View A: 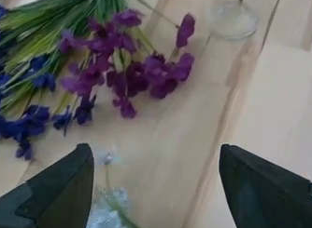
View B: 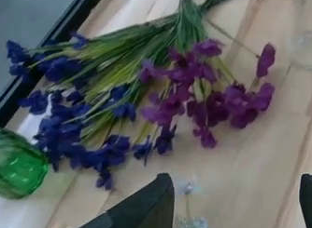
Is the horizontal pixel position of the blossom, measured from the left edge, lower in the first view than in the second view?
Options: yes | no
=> yes
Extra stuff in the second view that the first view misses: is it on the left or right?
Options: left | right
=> left
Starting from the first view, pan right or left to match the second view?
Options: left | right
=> left
